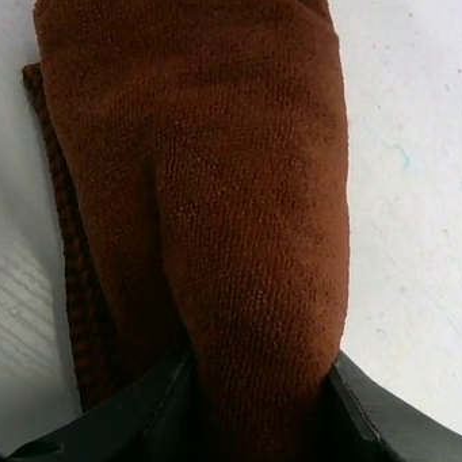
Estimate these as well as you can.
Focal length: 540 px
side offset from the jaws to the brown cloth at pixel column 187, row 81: left: 1.8 cm
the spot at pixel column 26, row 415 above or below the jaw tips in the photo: below
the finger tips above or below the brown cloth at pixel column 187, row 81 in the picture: below
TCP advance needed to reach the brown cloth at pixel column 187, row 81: 4.4 cm
